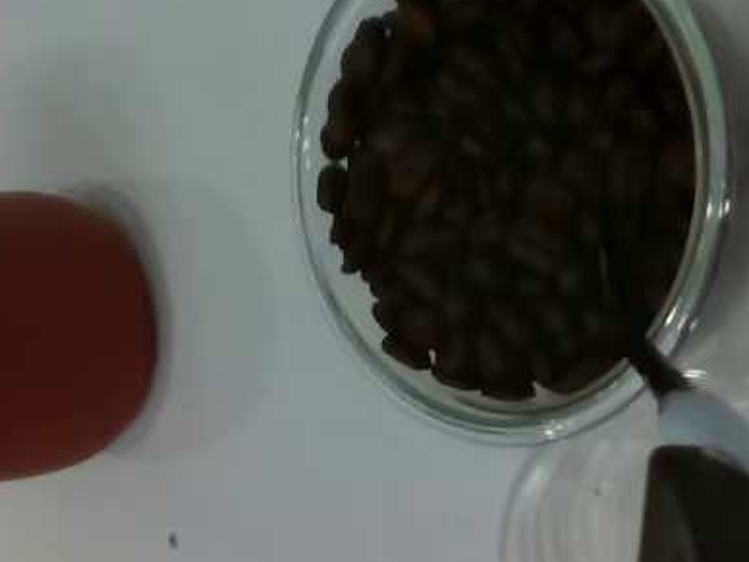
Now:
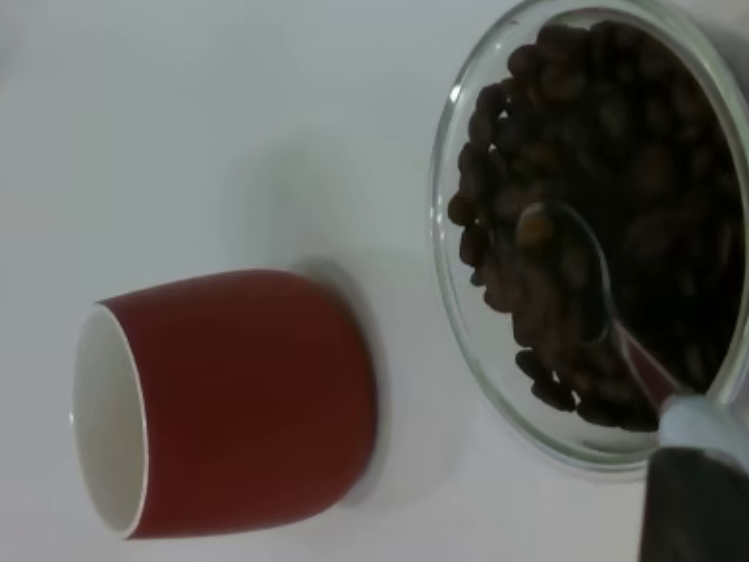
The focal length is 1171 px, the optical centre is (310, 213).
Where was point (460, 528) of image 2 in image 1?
[244, 479]
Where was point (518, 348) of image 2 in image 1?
[375, 299]
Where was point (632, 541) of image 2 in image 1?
[437, 497]
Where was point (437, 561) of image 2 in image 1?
[214, 512]
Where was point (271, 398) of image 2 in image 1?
[44, 337]
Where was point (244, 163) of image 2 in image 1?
[11, 72]
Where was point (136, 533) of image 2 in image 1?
out of view
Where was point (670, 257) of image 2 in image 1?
[572, 210]
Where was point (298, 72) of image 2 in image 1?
out of view
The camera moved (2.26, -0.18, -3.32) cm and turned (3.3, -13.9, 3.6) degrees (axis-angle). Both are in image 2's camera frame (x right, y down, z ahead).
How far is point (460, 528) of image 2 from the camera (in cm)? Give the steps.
Match in image 1: (244, 479)
Lens distortion: small
Without the rotation = (244, 479) rotated by (-3.3, 13.9, -3.6) degrees = (552, 551)
Parallax in x = 552 - 460 = 92 px
Pixels from centre = 552 - 310 = 242 px
Depth = (focal length * move right - pixels from centre * move ahead) / parallax = (1171 * 2.26 - 242 * (-3.32)) / 92 = (2646.46 - (-803.44)) / 92 = 3449.9 / 92 = 37.5 cm
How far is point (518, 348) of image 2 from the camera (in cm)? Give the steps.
Match in image 1: (375, 299)
Lens distortion: small
Without the rotation = (375, 299) rotated by (-3.3, 13.9, -3.6) degrees = (679, 359)
Parallax in x = 679 - 518 = 161 px
Pixels from centre = 679 - 310 = 369 px
Depth = (focal length * move right - pixels from centre * move ahead) / parallax = (1171 * 2.26 - 369 * (-3.32)) / 161 = (2646.46 - (-1225.08)) / 161 = 3871.54 / 161 = 24.0 cm
